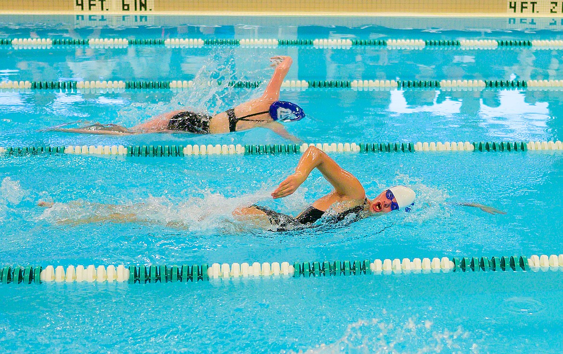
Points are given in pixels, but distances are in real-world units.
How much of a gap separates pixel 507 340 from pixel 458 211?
2291 millimetres

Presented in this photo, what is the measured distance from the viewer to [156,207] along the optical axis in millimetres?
6895

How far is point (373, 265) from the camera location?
245 inches

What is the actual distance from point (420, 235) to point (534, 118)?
451 centimetres

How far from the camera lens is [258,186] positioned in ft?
27.1

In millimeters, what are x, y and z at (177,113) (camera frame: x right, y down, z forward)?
(-760, -466, 9828)

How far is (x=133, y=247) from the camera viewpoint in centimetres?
656

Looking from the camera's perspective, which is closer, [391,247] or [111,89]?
[391,247]

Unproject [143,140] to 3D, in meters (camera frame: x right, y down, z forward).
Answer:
(-1.00, -0.26, 9.73)

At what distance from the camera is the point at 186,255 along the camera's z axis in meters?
6.43

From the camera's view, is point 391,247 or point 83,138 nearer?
point 391,247

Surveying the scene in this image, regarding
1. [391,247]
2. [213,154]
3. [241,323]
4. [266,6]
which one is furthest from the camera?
[266,6]

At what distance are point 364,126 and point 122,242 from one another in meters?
4.40

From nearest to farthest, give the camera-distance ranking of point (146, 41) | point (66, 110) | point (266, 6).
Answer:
point (66, 110) < point (146, 41) < point (266, 6)

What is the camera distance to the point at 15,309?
5520mm

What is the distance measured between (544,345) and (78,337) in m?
1.79

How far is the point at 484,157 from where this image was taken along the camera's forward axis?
937 cm

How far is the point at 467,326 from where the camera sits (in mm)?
5379

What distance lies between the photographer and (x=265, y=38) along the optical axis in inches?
680

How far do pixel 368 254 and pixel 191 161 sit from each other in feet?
9.49

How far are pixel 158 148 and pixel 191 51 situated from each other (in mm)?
6950

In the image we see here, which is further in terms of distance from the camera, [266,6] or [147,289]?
[266,6]

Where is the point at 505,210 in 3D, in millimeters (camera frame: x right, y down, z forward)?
(1264, 190, 7566)
